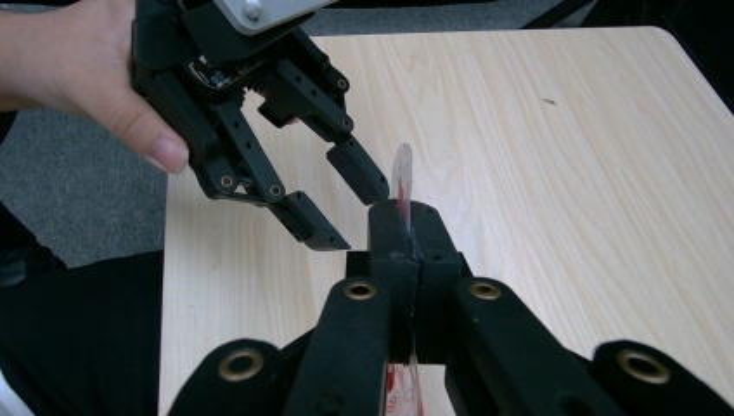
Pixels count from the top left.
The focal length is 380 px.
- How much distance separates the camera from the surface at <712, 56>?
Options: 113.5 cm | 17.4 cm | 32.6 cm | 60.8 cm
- 113.5 cm
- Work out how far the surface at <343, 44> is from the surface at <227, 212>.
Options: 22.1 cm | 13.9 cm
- 22.1 cm
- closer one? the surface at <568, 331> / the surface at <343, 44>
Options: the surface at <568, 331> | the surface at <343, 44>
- the surface at <568, 331>
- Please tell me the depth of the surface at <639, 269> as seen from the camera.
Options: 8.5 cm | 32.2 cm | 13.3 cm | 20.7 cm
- 32.2 cm
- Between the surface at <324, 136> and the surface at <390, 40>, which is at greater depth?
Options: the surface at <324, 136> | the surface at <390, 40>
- the surface at <390, 40>
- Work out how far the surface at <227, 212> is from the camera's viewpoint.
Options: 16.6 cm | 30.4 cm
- 30.4 cm
